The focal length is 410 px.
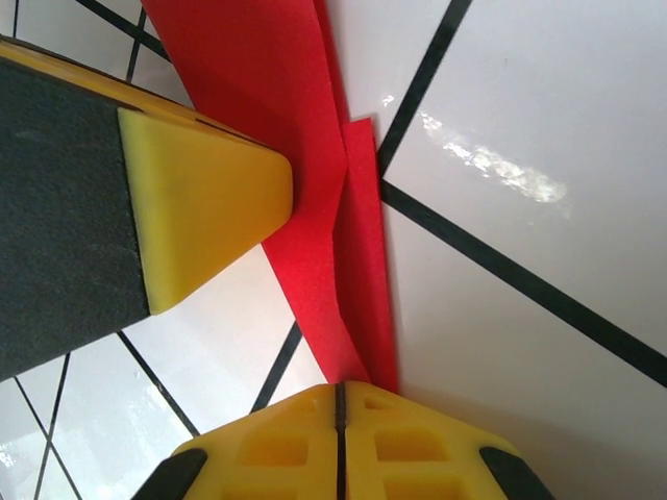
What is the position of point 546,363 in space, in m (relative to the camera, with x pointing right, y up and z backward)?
(0.037, -0.019, -0.071)

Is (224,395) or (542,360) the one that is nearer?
(542,360)

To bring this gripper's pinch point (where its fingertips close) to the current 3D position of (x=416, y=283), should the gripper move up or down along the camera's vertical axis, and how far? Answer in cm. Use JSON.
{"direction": "up", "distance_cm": 2.8}

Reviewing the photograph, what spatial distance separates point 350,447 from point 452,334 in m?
0.03

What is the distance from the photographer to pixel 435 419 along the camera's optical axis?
2.82 inches

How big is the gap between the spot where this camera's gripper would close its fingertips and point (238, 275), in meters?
0.05

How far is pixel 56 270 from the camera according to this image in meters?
0.07

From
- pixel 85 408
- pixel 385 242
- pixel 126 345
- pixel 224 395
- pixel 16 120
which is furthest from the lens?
pixel 85 408

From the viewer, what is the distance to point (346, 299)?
0.09 metres

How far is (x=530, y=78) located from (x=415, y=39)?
24 millimetres

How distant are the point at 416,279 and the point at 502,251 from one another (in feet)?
0.06

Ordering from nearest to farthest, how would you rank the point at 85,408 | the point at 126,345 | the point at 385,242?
the point at 385,242
the point at 126,345
the point at 85,408

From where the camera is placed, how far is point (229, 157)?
0.08 meters

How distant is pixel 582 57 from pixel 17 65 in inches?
3.28

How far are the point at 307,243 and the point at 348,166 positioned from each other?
2.1 cm

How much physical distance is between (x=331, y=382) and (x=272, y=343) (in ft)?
0.07

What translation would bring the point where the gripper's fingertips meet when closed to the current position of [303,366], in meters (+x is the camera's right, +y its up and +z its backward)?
(-0.009, 0.006, -0.010)

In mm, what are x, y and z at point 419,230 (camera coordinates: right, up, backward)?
(17, 5, -82)

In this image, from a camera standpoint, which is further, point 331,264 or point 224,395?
point 224,395

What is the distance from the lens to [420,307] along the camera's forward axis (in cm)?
8.4

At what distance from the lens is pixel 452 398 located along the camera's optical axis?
0.08 metres

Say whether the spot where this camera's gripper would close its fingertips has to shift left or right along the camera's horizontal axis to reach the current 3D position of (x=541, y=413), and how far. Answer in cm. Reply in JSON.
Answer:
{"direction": "right", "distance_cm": 3.5}

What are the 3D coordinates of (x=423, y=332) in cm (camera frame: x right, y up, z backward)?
(1.8, -1.6, -8.4)

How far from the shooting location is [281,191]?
92mm

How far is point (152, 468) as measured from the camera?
0.15 m

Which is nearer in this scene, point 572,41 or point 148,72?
point 572,41

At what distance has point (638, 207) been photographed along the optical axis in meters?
0.06
